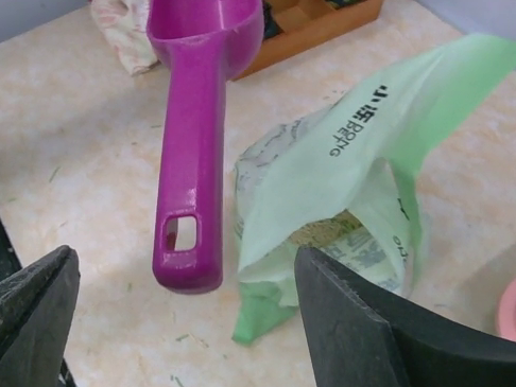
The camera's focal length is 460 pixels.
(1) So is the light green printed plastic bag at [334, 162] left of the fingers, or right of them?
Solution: right
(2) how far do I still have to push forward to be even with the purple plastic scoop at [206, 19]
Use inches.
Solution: 6.5
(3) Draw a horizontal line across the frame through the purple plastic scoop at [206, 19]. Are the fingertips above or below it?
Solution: below
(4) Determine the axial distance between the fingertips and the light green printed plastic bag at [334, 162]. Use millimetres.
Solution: 150
